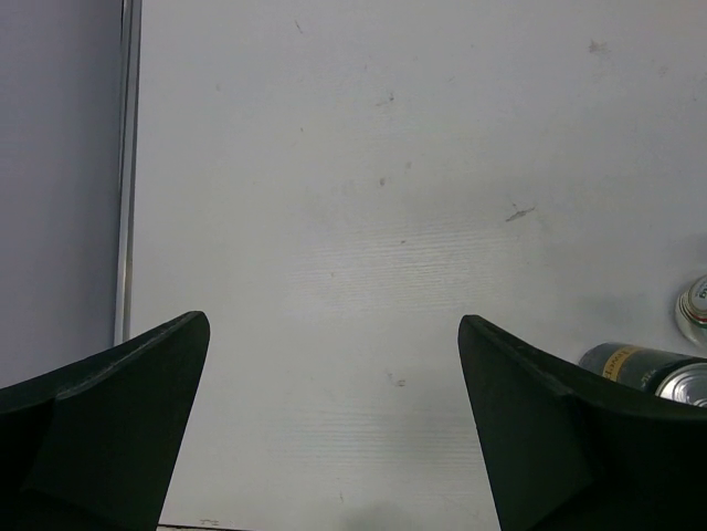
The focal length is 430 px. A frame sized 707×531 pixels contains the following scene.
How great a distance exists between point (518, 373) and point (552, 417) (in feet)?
0.056

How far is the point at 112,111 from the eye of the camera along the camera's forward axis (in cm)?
53.3

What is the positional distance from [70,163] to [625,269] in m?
0.567

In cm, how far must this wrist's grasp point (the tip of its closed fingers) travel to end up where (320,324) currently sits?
27.2

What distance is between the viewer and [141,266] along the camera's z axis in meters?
0.468

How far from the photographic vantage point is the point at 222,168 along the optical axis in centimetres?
46.2

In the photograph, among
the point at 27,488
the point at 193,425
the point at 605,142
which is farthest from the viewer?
the point at 193,425

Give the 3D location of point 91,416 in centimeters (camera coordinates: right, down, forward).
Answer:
(-5.1, 2.9, 8.5)

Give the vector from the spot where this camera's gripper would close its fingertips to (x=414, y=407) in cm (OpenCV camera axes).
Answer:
(6.5, 10.6, 24.1)

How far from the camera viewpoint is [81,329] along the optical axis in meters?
0.467

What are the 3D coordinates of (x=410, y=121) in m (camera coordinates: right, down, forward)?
(0.061, -0.149, 0.426)

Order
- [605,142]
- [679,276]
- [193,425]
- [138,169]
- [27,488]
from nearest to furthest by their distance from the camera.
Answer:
[27,488], [679,276], [605,142], [193,425], [138,169]

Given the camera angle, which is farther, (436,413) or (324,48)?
(324,48)

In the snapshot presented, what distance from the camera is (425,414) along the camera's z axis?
0.388m

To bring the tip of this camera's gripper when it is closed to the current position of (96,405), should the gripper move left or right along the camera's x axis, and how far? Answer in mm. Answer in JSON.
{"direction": "left", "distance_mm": 45}

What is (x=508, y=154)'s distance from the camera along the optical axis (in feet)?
1.319

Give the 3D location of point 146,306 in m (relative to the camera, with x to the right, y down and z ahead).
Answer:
(-0.217, 0.037, 0.461)

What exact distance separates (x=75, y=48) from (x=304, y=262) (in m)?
0.372

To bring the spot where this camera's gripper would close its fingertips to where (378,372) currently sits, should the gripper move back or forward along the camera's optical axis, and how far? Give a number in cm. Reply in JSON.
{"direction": "forward", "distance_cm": 25.2}

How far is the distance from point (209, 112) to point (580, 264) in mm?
408

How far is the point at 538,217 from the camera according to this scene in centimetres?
38.9

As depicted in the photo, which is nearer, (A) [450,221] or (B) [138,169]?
(A) [450,221]

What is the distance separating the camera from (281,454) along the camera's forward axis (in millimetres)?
410

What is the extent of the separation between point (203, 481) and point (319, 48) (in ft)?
1.509

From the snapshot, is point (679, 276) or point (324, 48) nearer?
point (679, 276)

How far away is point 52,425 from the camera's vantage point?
0.242 feet

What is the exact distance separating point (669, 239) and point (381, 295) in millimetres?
253
